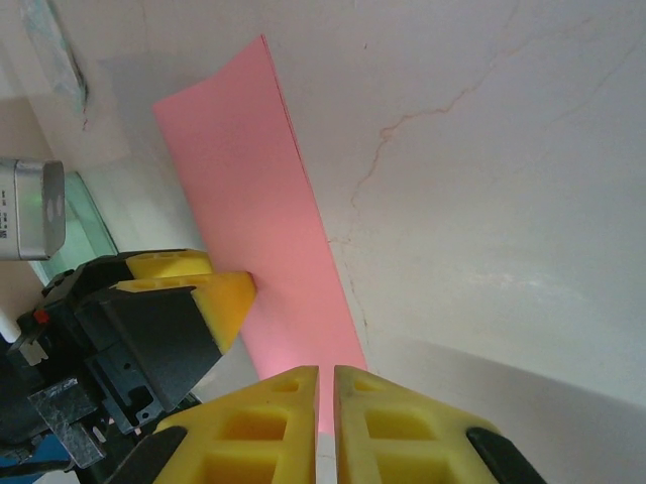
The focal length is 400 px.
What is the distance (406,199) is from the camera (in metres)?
0.118

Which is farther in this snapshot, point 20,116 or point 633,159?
point 20,116

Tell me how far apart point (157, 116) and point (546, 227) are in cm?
22.4

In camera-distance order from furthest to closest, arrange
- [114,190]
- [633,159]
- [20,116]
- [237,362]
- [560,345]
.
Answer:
[20,116] > [114,190] > [237,362] > [560,345] > [633,159]

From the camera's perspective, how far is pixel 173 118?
0.222 meters

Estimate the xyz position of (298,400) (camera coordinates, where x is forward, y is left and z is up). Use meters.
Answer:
(0.073, 0.004, -0.029)

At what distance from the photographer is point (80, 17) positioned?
27.8 centimetres

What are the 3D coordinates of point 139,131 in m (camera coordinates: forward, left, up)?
(0.273, 0.126, 0.077)

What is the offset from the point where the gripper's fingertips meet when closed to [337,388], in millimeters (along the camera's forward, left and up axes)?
(-15, -2, 4)

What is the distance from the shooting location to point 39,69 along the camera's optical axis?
455mm

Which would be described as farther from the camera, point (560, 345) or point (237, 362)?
point (237, 362)

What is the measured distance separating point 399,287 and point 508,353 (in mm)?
39

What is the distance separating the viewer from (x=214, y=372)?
0.376 metres

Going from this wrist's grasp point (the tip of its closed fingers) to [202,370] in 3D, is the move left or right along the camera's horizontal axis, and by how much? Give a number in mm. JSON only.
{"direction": "left", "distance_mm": 56}

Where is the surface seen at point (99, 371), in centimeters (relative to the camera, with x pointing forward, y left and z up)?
(17.0, 9.6, -5.6)

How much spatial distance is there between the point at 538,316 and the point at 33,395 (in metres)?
0.188

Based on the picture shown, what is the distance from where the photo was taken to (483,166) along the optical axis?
0.314 ft

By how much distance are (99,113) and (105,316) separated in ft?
0.785

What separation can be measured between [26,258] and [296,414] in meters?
0.161

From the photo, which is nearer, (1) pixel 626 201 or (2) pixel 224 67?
(1) pixel 626 201

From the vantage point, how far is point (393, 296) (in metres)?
0.139

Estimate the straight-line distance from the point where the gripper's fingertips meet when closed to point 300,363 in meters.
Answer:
0.128

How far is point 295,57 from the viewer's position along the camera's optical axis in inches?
5.13

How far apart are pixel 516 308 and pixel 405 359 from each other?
0.055 m

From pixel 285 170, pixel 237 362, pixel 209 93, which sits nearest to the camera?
pixel 285 170

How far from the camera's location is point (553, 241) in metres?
0.090

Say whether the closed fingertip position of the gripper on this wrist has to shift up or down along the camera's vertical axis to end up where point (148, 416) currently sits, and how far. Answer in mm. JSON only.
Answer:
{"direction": "down", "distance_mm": 46}
